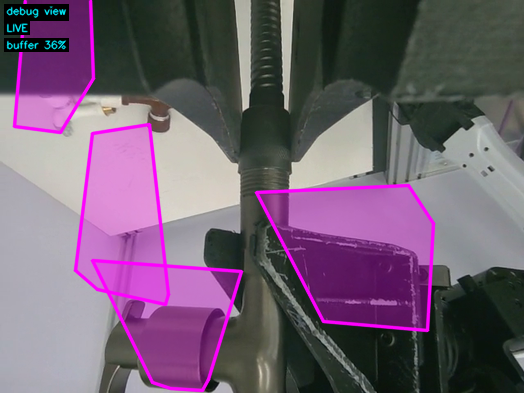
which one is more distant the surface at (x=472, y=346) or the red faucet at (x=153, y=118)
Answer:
The red faucet at (x=153, y=118).
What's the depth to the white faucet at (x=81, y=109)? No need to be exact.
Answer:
51 cm.
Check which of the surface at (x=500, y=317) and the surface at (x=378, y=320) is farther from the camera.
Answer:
The surface at (x=500, y=317).
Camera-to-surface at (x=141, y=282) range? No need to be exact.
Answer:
84 cm.
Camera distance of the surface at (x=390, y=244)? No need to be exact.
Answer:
13 cm.
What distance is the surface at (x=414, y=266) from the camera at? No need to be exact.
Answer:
14 cm.
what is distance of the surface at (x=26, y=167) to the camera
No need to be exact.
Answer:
62 cm.
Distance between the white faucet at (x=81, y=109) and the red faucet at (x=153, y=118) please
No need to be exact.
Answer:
11 cm.
